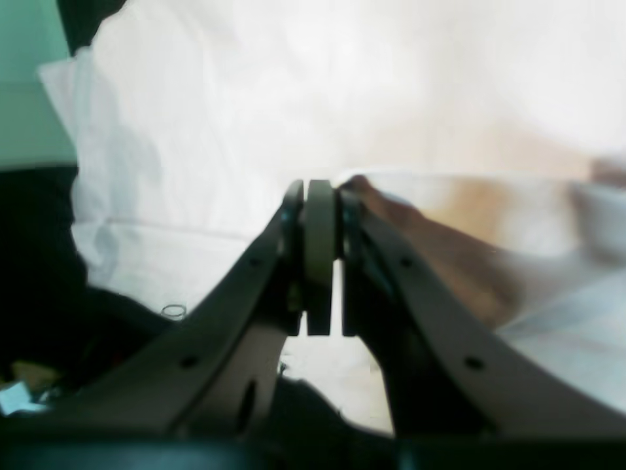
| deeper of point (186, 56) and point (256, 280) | point (186, 56) |
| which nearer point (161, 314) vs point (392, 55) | point (392, 55) |
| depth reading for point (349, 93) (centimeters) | 21.7 |
